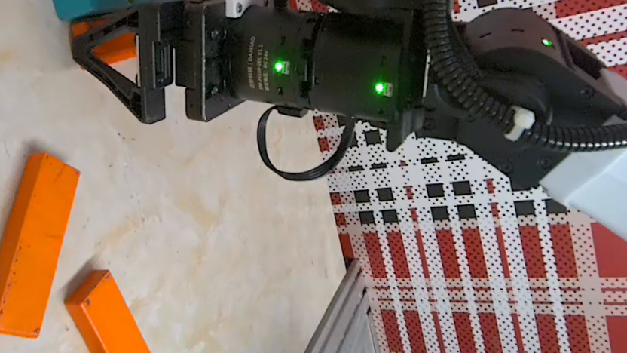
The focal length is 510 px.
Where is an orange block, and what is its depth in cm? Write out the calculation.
Position in the image: (20, 286)
Edge pixels: (2, 238), (58, 255)
Size in the image = sqrt((58 - 2)^2 + (255 - 238)^2) = 59 px
Physical size ≈ 3.0 cm
Depth = focal length * physical size / size in the image = 510 * 3.0 / 59 = 25.9 cm
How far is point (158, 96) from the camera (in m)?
0.296
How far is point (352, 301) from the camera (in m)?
0.689
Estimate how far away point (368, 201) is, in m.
0.711
